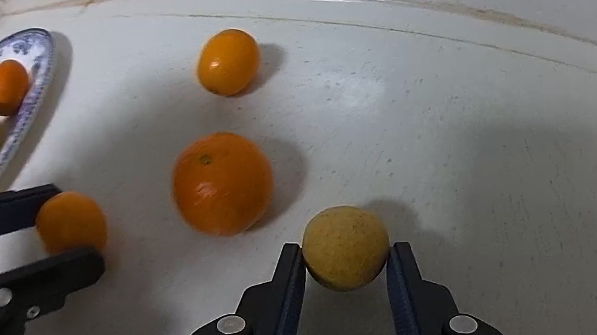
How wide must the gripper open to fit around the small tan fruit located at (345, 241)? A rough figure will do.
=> 3 centimetres
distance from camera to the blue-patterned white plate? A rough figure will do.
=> 23 centimetres
